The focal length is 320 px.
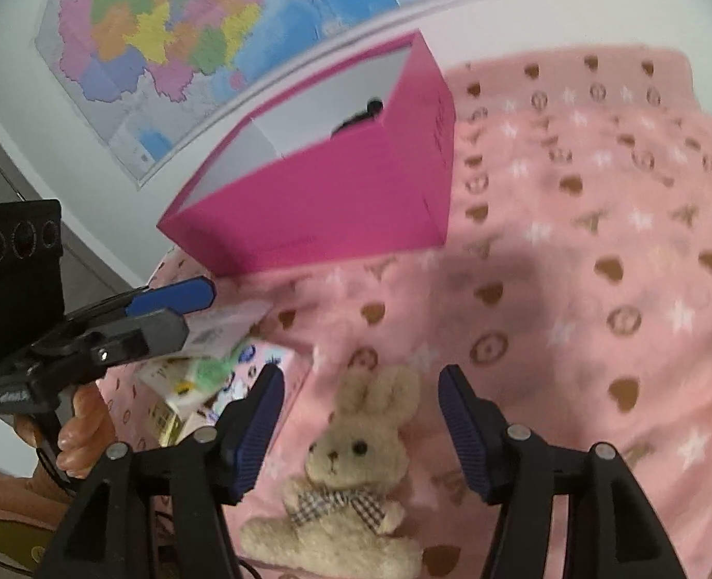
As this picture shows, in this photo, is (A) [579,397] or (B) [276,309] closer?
(A) [579,397]

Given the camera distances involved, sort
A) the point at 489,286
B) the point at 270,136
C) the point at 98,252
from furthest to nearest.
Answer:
the point at 98,252, the point at 270,136, the point at 489,286

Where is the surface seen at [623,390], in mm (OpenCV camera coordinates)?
(124, 47, 103)

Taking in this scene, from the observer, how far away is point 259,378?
0.331ft

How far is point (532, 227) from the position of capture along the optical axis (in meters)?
0.187

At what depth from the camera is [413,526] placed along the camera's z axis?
11.8 cm

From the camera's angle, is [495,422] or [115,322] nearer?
[495,422]

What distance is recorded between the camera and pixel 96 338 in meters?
0.099

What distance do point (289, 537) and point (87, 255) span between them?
156.8 cm

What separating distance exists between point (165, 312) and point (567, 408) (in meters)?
0.176

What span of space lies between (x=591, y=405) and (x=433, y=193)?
16.3 cm

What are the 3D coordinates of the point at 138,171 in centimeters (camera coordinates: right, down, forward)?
(-56.6, -30.7, 64.5)

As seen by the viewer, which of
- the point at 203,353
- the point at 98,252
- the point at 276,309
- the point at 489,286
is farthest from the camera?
the point at 98,252

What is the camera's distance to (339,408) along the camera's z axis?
16.3cm

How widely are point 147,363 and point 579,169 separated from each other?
1.415ft

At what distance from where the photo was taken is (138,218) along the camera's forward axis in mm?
841

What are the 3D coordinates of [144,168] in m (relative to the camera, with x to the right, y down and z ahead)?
(-0.531, -0.305, 0.628)

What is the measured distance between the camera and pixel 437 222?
0.689ft

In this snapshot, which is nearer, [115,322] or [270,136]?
[115,322]

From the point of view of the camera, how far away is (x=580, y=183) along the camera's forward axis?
0.593ft

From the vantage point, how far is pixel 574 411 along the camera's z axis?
113 millimetres

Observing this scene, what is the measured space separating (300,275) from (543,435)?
22.7 cm

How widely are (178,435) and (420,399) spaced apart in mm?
187
